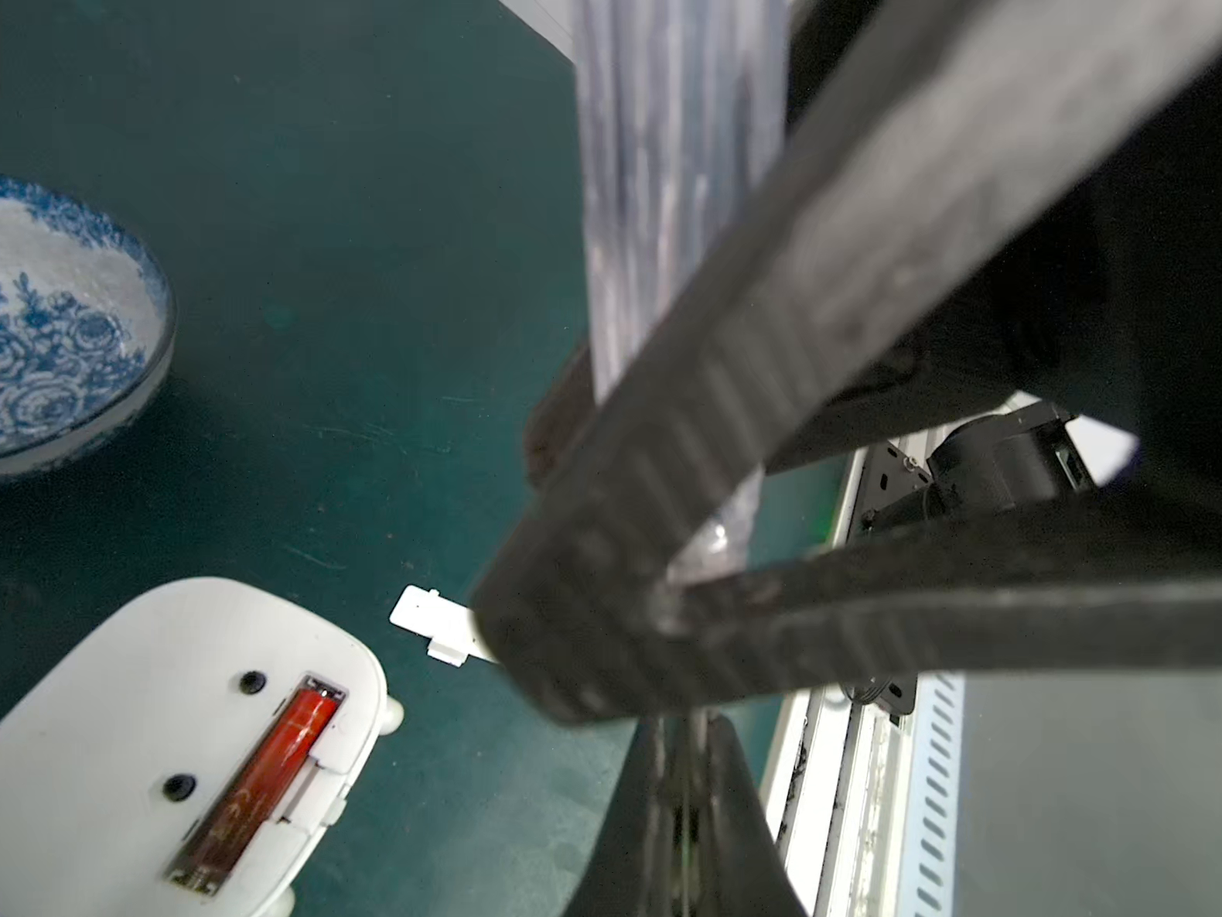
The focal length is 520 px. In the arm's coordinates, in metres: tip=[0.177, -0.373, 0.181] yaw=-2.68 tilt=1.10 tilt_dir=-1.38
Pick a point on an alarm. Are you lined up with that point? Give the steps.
Alarm: pixel (114, 724)
Going straight down, the gripper lands at: (504, 781)
Gap right in the image ≈ -0.124 m
Gap up in the image ≈ 0.011 m
Image right, in the arm's axes = (cos(yaw), sin(yaw)) = (cos(-2.68), sin(-2.68)) = (-0.895, -0.445)
Image up, in the arm's axes = (-sin(yaw), cos(yaw)) = (0.445, -0.895)
Move = gap right · image right + gap up · image up = -0.124 · (-0.895, -0.445) + 0.011 · (0.445, -0.895) = (0.116, 0.045) m
Target = tip + move = (0.177, -0.373) + (0.116, 0.045) = (0.293, -0.328) m
Length of the move = √(0.116² + 0.045²) = 0.124 m
Lined up (within 0.02 m)? 0.124 ≥ 0.02, so no
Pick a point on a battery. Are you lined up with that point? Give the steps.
Battery: pixel (274, 772)
Going straight down, the gripper lands at: (504, 781)
Gap right in the image ≈ -0.079 m
Gap up in the image ≈ 0.000 m
Image right, in the arm's axes = (cos(yaw), sin(yaw)) = (cos(-2.68), sin(-2.68)) = (-0.895, -0.445)
Image up, in the arm's axes = (-sin(yaw), cos(yaw)) = (0.445, -0.895)
Move = gap right · image right + gap up · image up = -0.079 · (-0.895, -0.445) + 0.000 · (0.445, -0.895) = (0.071, 0.035) m
Target = tip + move = (0.177, -0.373) + (0.071, 0.035) = (0.248, -0.338) m
Length of the move = √(0.071² + 0.035²) = 0.079 m
Lined up (within 0.02 m)? 0.079 ≥ 0.02, so no
